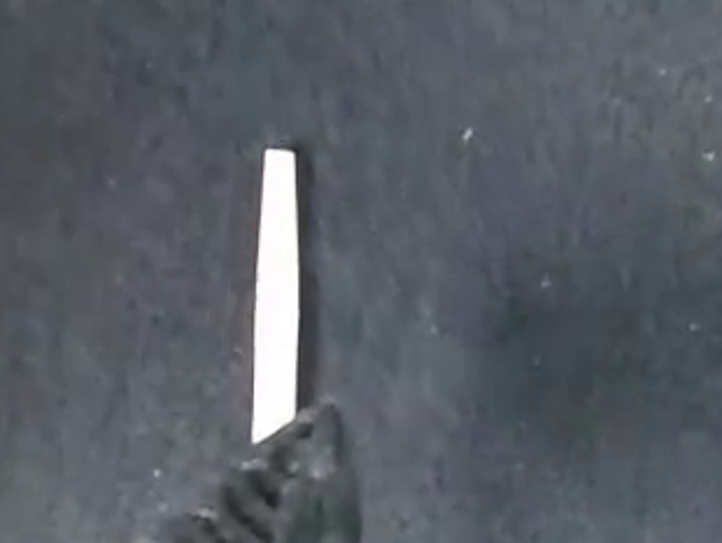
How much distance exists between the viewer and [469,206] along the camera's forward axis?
0.160 m

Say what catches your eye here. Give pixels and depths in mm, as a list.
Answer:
- single chopstick (278, 287): 163 mm

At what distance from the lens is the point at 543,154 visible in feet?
0.520

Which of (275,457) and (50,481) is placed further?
(50,481)

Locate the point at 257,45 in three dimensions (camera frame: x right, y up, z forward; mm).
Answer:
(-15, 34, 162)

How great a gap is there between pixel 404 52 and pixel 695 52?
0.044 meters

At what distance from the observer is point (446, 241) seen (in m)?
0.160

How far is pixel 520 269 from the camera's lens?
0.523 feet

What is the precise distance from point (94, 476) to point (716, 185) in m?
0.106

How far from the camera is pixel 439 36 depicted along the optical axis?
0.523 feet

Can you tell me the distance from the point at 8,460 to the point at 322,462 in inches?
2.75

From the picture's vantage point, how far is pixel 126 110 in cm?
16.5

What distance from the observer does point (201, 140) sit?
6.46 inches

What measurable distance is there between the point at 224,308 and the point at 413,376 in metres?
0.031

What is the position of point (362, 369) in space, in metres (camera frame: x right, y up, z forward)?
(0.000, -0.015, 0.162)

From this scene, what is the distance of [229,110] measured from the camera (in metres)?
0.163

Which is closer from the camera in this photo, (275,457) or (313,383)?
(275,457)
